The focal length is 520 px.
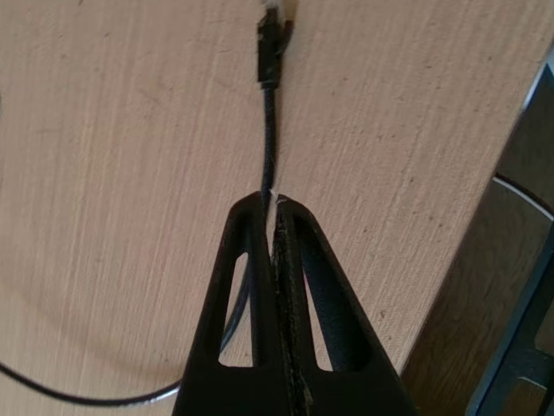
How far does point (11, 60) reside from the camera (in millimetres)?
338

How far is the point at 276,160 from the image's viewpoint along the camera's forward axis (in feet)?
0.851

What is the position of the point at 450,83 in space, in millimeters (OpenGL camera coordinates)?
(70, 51, -221)

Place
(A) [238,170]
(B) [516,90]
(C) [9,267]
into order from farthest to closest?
(C) [9,267], (A) [238,170], (B) [516,90]

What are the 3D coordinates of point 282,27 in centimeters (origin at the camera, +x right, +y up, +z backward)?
(0.2, 8.4, -24.6)

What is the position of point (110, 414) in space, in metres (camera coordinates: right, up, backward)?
(-0.115, -0.142, -0.337)

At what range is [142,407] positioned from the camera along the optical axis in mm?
322

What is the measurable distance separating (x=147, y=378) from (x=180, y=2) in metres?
0.225

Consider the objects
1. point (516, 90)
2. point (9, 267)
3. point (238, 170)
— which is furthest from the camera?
point (9, 267)

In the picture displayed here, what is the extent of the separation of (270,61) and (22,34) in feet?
0.628

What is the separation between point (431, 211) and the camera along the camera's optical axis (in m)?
0.234

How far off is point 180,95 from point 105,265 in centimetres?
12.1

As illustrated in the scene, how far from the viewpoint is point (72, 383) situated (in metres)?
0.353

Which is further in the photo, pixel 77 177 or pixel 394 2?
pixel 77 177

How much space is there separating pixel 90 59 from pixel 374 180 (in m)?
0.187

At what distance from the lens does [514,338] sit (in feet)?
0.871

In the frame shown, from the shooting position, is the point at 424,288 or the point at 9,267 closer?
the point at 424,288

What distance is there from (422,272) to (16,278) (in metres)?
0.291

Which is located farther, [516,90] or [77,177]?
[77,177]

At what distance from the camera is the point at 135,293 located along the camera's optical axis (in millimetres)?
312

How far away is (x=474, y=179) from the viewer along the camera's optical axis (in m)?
0.224

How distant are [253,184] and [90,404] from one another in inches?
8.05

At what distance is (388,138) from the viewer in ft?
0.771
